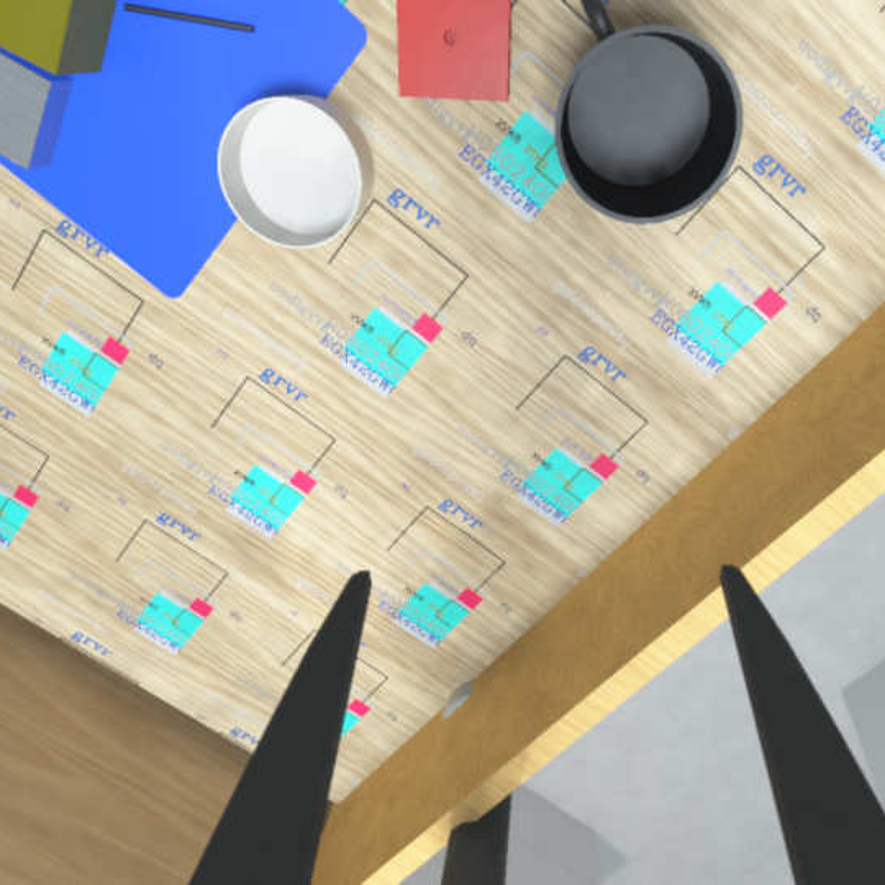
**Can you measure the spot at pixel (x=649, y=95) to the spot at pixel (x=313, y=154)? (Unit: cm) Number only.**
21.2

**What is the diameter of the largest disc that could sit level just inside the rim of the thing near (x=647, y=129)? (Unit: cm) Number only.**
8.7

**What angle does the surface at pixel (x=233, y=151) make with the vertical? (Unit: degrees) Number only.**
3

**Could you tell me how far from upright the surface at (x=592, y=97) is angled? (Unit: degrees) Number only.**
90

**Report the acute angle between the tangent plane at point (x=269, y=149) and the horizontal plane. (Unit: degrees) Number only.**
0

